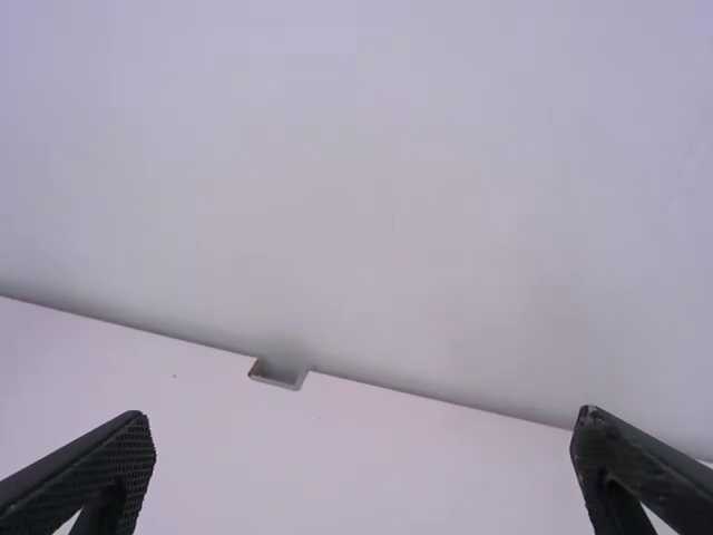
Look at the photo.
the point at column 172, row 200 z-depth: 18 in
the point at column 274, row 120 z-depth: 15 in
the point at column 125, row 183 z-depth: 18 in
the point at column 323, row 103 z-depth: 14 in
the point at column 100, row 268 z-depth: 22 in
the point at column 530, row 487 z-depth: 16 in
